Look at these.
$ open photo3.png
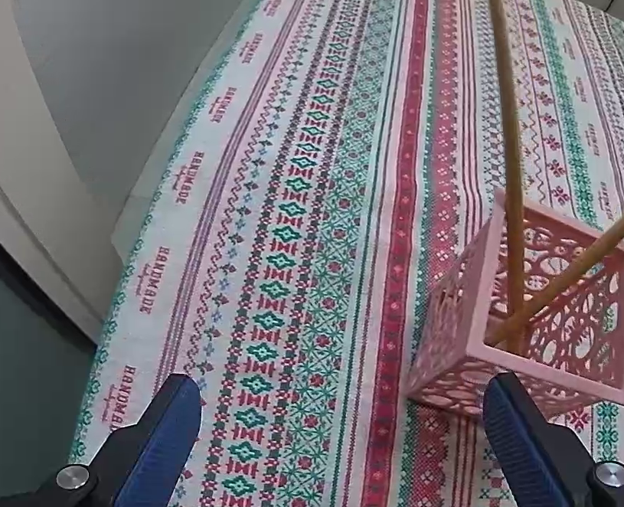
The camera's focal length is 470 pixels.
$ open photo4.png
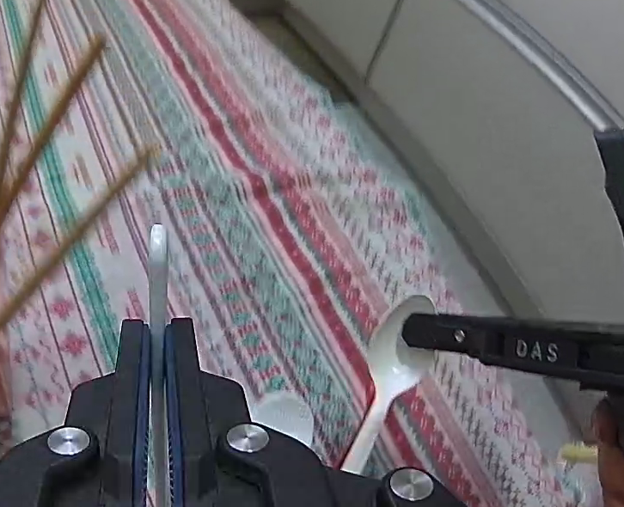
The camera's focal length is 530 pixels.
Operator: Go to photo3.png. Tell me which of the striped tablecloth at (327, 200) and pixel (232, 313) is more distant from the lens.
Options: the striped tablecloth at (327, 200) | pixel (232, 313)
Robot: the striped tablecloth at (327, 200)
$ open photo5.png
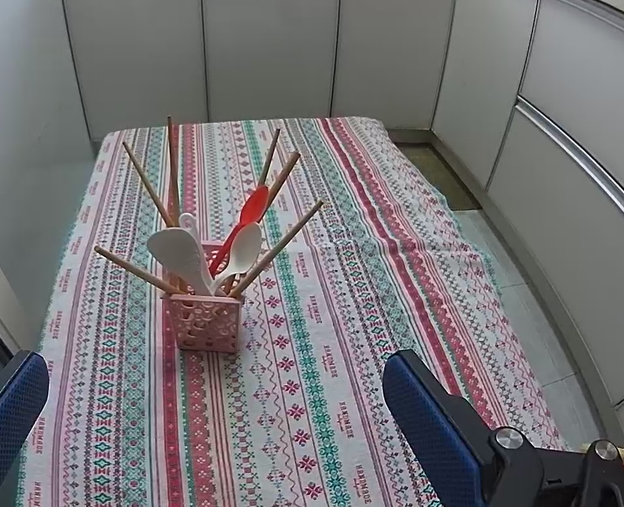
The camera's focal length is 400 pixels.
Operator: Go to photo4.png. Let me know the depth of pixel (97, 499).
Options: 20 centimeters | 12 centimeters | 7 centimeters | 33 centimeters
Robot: 7 centimeters
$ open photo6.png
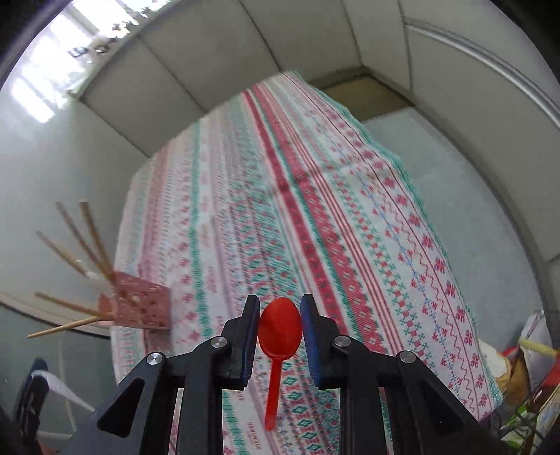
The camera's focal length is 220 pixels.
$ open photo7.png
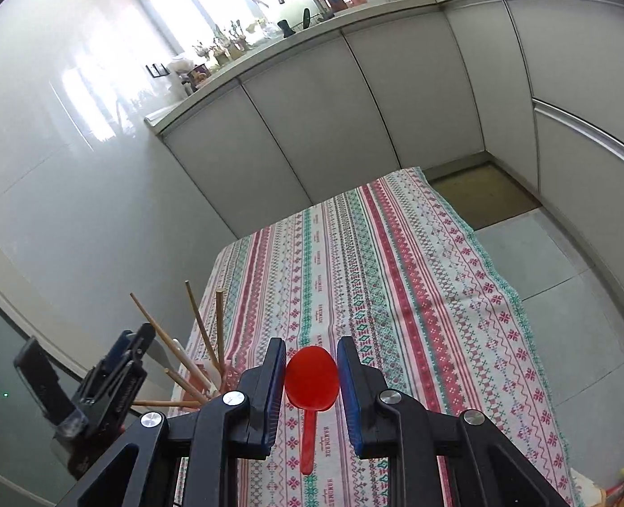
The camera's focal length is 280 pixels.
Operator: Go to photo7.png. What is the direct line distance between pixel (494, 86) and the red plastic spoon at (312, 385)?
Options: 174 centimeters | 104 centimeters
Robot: 104 centimeters
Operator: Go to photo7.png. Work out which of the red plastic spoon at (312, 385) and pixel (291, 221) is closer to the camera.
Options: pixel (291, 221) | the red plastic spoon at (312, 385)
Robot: the red plastic spoon at (312, 385)
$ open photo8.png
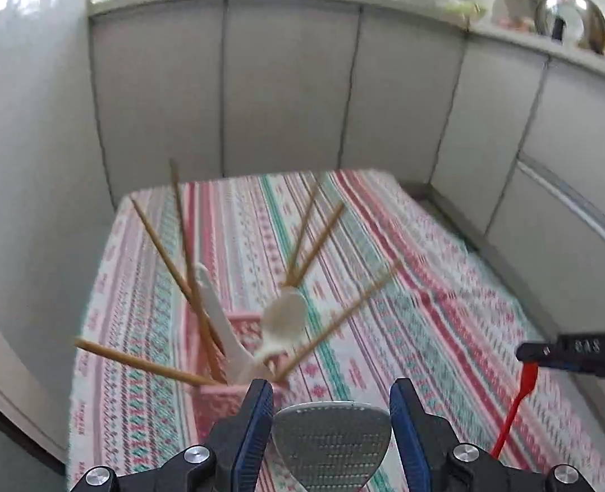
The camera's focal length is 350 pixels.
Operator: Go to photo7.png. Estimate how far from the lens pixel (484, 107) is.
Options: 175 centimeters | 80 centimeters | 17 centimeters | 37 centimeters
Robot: 80 centimeters
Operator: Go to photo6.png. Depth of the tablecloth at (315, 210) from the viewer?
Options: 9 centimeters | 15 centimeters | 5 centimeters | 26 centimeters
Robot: 26 centimeters
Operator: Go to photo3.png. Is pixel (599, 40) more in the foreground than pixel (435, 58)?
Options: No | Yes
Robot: No
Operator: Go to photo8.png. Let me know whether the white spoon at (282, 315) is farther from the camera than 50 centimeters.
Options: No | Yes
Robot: No
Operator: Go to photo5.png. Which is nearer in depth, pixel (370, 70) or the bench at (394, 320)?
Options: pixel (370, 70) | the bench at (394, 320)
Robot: the bench at (394, 320)
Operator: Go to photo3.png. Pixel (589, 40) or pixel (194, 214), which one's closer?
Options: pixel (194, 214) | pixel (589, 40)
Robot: pixel (194, 214)
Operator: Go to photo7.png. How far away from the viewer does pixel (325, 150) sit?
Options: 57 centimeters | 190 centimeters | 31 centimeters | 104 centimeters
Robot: 104 centimeters
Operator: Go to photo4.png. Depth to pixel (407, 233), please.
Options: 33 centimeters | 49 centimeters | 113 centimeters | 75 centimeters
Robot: 49 centimeters
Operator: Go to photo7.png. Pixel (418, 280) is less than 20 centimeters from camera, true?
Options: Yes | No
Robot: No
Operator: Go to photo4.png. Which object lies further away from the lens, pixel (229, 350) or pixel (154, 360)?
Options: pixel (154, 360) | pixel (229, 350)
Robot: pixel (229, 350)
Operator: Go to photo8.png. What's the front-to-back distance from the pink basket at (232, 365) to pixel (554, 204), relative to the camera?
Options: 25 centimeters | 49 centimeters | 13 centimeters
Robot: 49 centimeters
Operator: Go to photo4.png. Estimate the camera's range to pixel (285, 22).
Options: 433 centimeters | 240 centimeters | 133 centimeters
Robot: 133 centimeters
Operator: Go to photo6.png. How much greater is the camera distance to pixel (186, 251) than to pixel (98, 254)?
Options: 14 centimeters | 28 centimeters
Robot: 14 centimeters
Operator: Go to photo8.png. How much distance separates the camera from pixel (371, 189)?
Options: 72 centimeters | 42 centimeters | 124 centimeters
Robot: 72 centimeters
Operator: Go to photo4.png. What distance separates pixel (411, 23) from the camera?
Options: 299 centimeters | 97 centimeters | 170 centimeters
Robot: 97 centimeters
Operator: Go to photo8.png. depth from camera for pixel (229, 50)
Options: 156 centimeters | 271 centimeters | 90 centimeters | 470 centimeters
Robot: 90 centimeters
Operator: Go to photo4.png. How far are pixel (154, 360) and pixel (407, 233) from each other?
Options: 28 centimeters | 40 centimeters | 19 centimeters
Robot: 40 centimeters
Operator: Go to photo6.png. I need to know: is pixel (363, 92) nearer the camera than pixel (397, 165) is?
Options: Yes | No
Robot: No
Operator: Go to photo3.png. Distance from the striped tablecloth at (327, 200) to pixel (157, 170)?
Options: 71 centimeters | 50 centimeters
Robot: 50 centimeters
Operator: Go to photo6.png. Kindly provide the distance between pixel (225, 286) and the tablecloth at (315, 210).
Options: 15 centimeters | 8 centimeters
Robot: 15 centimeters
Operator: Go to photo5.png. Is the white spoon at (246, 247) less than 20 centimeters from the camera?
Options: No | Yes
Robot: No
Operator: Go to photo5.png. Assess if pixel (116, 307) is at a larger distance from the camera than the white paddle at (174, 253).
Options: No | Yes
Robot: Yes
